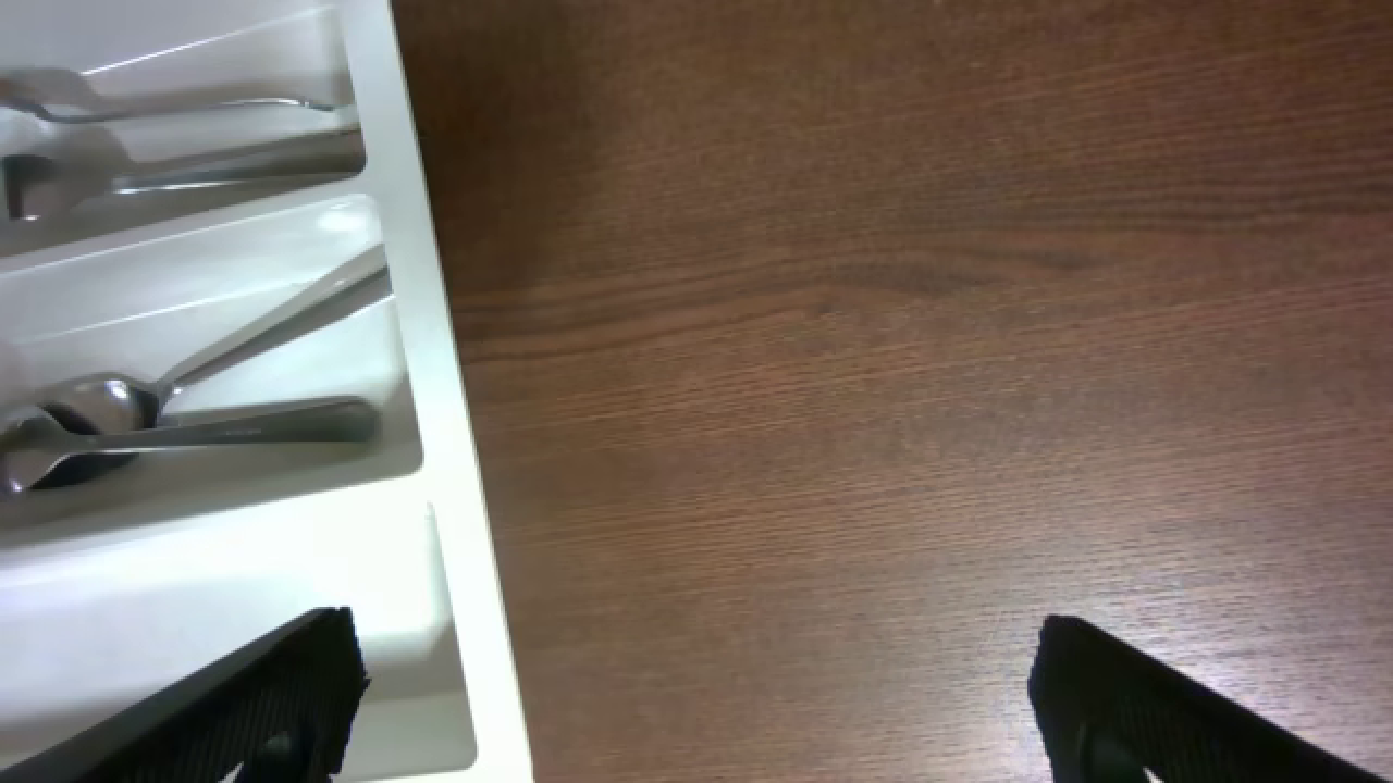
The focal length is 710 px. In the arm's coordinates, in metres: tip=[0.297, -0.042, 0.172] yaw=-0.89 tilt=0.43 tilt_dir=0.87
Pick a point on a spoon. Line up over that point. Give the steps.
Spoon: pixel (40, 444)
Spot straight below the gripper: (732, 475)
Gap right in the picture ≈ -0.294 m
Gap up in the picture ≈ 0.008 m
Picture right, in the arm's axes = (cos(yaw), sin(yaw)) = (cos(-0.89), sin(-0.89)) = (0.629, -0.777)
Picture up, in the arm's axes = (-sin(yaw), cos(yaw)) = (0.777, 0.629)
Move = gap right × picture right + gap up × picture up = -0.294 × (0.629, -0.777) + 0.008 × (0.777, 0.629) = (-0.179, 0.233) m
Goal = tip + move = (0.297, -0.042) + (-0.179, 0.233) = (0.118, 0.191) m
Distance to move = √((-0.179)² + 0.233²) = 0.294 m
Already lined up (within 0.02 m)? 0.294 ≥ 0.02, so no
